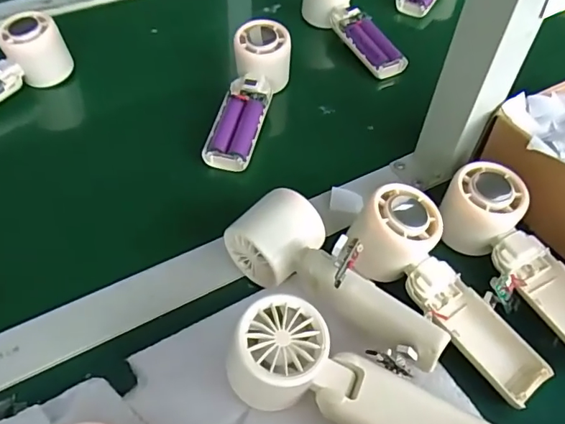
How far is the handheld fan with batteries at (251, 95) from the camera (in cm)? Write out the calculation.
Opposite edges: (274, 20), (230, 171)
True size: about 15.4 cm
Size in pixels = sqrt((274 - 230)^2 + (171 - 20)^2) = 157 px
Focal length: about 500 px
Distance = focal length * true size / size in pixels = 500 * 15.4 / 157 = 49.0 cm
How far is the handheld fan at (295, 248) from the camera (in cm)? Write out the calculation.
Opposite edges: (247, 210), (429, 372)
True size: about 16.8 cm
Size in pixels = sqrt((429 - 247)^2 + (372 - 210)^2) = 244 px
Distance = focal length * true size / size in pixels = 500 * 16.8 / 244 = 34.4 cm
